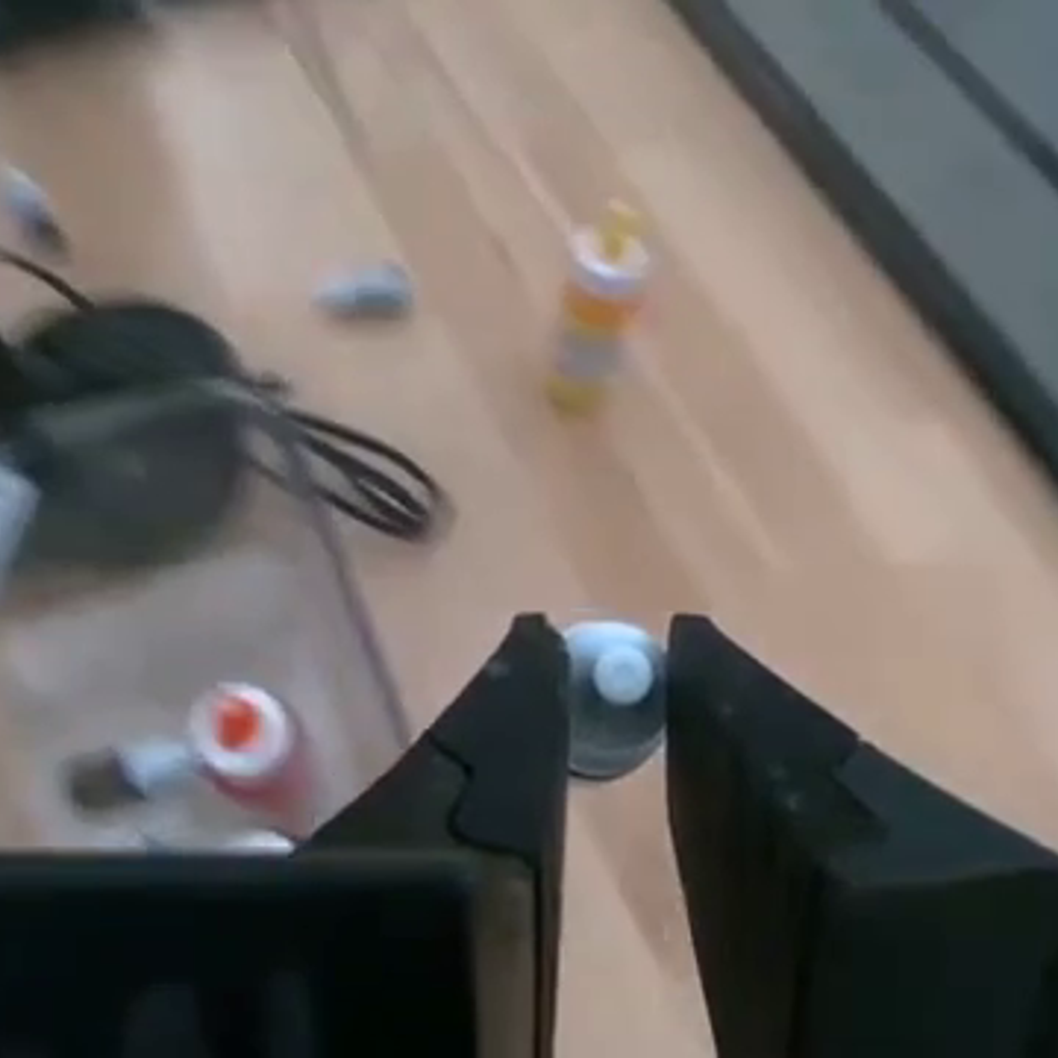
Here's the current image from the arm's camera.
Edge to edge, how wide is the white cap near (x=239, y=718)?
About 2.7 cm.
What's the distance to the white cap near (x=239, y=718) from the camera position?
Around 28.8 cm.
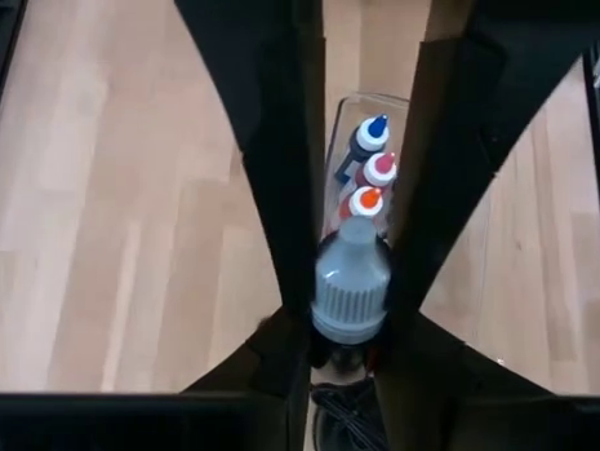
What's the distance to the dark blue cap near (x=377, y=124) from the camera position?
Around 38.5 cm.
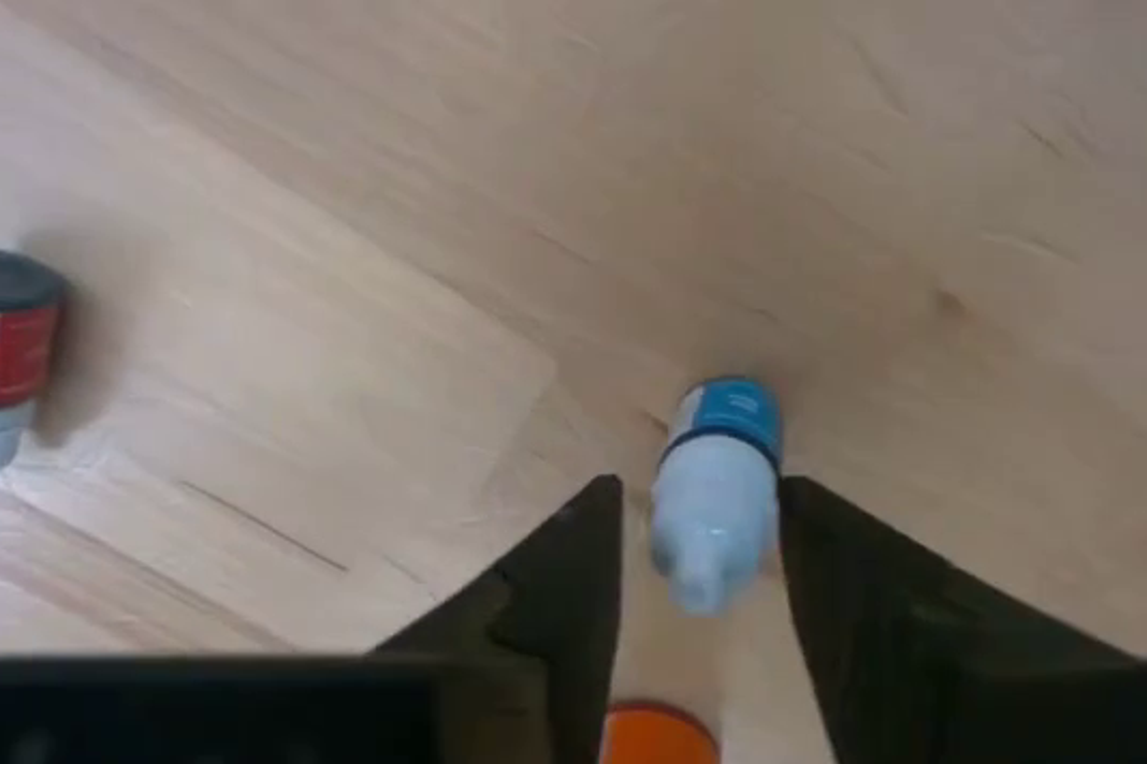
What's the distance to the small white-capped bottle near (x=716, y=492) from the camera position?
Around 9.6 cm.
